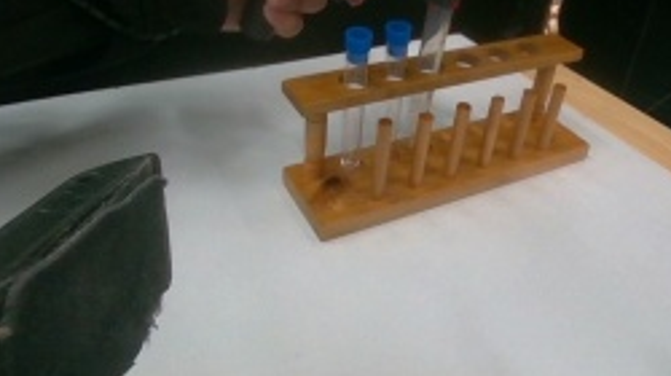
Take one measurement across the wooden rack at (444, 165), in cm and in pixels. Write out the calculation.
Real size: about 19.5 cm
Edge pixels: (303, 159), (557, 115)
Size in pixels = sqrt((557 - 303)^2 + (159 - 115)^2) = 258 px
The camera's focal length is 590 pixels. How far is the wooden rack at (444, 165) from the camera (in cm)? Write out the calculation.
Depth = focal length * real size / size in pixels = 590 * 19.5 / 258 = 44.6 cm
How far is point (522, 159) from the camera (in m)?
0.447
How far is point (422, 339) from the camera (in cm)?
31.9
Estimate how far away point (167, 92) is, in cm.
51.6
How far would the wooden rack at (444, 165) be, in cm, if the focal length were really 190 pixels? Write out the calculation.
Depth = focal length * real size / size in pixels = 190 * 19.5 / 258 = 14.4 cm
